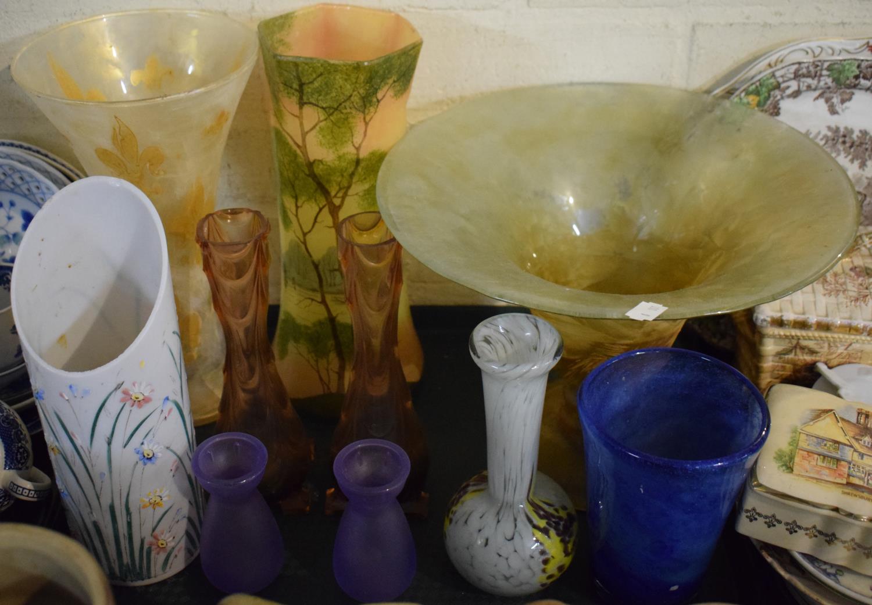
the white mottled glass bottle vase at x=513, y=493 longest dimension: 19.8cm
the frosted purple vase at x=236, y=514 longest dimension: 11.4cm
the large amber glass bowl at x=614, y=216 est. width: 35.7cm
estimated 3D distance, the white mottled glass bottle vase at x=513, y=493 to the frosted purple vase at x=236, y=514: 19.5cm
